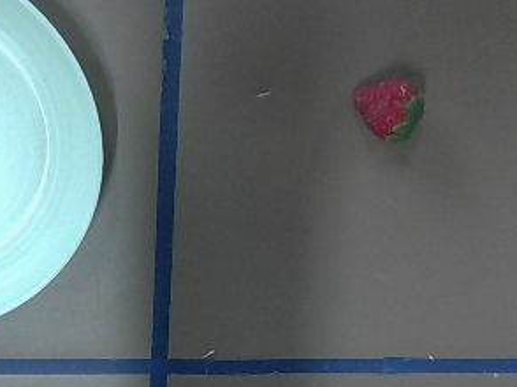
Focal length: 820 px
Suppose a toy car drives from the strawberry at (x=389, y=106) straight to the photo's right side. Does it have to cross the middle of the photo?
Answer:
No.
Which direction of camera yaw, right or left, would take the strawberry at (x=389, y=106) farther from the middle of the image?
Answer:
Left.
